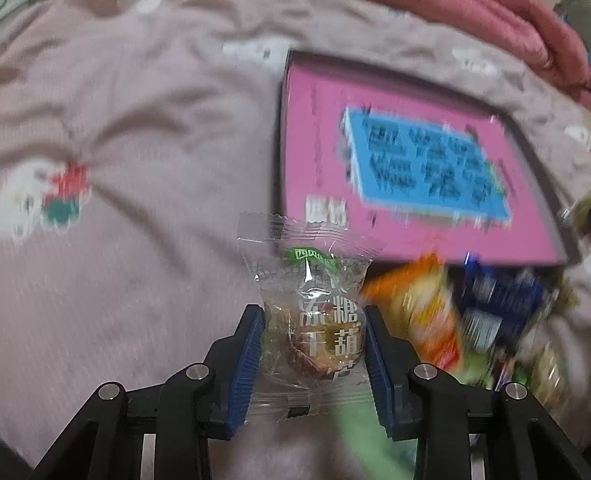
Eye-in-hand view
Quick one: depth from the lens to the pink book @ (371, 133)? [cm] Depth: 26.6 cm.
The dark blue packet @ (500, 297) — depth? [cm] Somewhere near 16.6 cm.
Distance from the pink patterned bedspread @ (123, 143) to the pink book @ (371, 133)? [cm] 21.8 cm or so.
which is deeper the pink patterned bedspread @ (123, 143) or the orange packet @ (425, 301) The pink patterned bedspread is deeper.
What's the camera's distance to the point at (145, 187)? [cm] Maybe 18.9 cm.
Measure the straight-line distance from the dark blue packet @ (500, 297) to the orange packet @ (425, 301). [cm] Estimated: 6.8 cm.
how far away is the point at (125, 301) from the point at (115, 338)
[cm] My estimate is 2.2 cm.
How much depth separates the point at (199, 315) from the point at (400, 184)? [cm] 8.8 cm.
